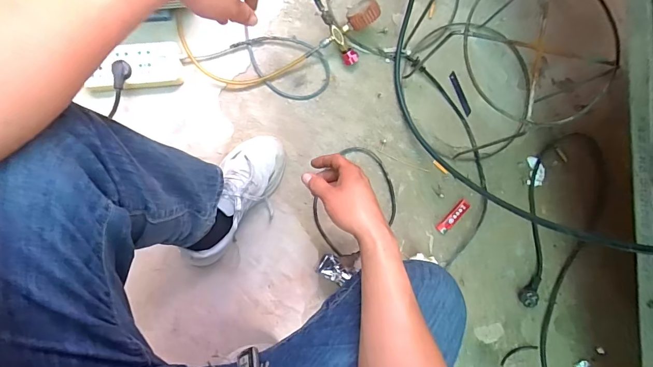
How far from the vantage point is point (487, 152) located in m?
0.764

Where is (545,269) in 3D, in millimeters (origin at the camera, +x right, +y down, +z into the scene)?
(443, 173, 747)

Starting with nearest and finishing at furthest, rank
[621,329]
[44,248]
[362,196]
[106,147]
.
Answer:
1. [44,248]
2. [106,147]
3. [362,196]
4. [621,329]

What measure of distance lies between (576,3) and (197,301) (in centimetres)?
97.1

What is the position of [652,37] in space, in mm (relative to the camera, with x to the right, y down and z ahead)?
(394, -176, 447)

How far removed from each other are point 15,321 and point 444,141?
70.8cm

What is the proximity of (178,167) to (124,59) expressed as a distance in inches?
14.58

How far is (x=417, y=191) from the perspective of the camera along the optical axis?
29.91 inches

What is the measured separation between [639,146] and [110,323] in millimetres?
665

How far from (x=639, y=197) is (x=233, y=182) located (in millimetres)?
617

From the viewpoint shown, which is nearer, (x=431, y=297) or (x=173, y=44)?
(x=431, y=297)

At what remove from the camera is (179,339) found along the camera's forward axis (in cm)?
69.9

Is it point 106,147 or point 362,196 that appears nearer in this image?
point 106,147

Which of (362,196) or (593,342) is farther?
(593,342)

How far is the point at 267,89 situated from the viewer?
0.757 m

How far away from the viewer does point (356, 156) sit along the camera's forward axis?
0.757m

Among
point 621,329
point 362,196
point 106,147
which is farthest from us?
point 621,329

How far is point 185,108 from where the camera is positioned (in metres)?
0.745

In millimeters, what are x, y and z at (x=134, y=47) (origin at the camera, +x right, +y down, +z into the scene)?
(-371, -263, 715)

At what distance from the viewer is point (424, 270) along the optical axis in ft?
1.730

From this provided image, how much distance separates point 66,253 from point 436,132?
66.5 cm

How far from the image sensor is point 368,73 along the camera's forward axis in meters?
0.771

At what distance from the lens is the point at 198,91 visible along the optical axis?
2.440 ft
